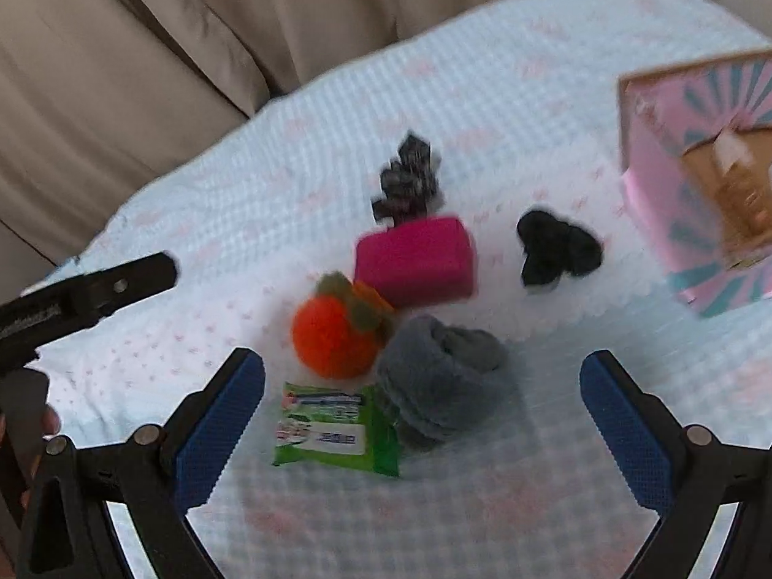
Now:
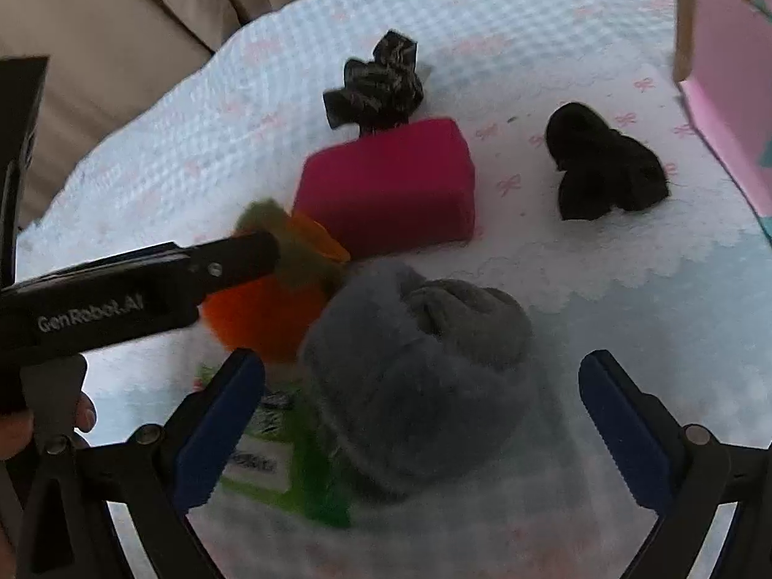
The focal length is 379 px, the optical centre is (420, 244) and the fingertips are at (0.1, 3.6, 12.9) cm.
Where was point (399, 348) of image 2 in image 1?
[432, 363]
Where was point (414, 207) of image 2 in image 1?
[434, 279]
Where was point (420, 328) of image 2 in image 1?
[442, 351]
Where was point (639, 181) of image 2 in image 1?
[578, 256]
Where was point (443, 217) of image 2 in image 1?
[451, 283]
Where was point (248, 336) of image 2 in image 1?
[332, 362]
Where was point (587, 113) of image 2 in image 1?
[543, 216]
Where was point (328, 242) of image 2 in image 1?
[379, 300]
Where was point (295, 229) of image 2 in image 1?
[357, 293]
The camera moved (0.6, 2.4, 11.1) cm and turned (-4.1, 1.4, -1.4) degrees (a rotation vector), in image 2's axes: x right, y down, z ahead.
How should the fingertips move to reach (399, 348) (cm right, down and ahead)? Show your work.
Match in image 1: (432, 363)
Lens distortion: small
With the camera's turn undone = (432, 363) rotated by (4.1, -1.4, 1.4) degrees = (420, 334)
Shift in x = 420 − 399 = 21 px
Pixels from centre = 420 − 420 = 0 px
Depth = (focal length × move right − pixels from centre × move ahead) ÷ shift = (379 × 0.6 − 0 × 11.1) ÷ 21 = (227.4 − 0) ÷ 21 = 227.4 ÷ 21 = 10.8 cm
Right of the camera = (x − centre x) × depth ÷ focal length = (399 − 420) × 10.8 ÷ 379 = -0.6 cm
Down from the camera = (y − centre y) × depth ÷ focal length = (348 − 244) × 10.8 ÷ 379 = 3.0 cm
From the fingertips = (right, down, depth) − fingertips = (-0.6, 3.0, 10.8) − (0.1, 3.6, 12.9) = (-0.7, -0.6, -2.1) cm
Would closing now pinch that exact spot? maybe
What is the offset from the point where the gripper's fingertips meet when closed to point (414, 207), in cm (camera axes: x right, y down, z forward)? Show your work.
Match in image 1: (434, 279)
Lens distortion: small
With the camera's turn undone = (434, 279) rotated by (4.1, -1.4, 1.4) degrees = (424, 252)
Shift in y = 252 − 207 = 45 px
Pixels from centre = 252 − 244 = 8 px
Depth = (focal length × move down − pixels from centre × move ahead) ÷ shift = (379 × 2.4 − 8 × 11.1) ÷ 45 = (909.6 − 88.8) ÷ 45 = 820.8 ÷ 45 = 18.2 cm
Right of the camera = (x − centre x) × depth ÷ focal length = (414 − 420) × 18.2 ÷ 379 = -0.3 cm
Down from the camera = (y − centre y) × depth ÷ focal length = (207 − 244) × 18.2 ÷ 379 = -1.8 cm
From the fingertips = (right, down, depth) − fingertips = (-0.3, -1.8, 18.2) − (0.1, 3.6, 12.9) = (-0.4, -5.4, 5.3) cm
Would closing now pinch that exact spot? no
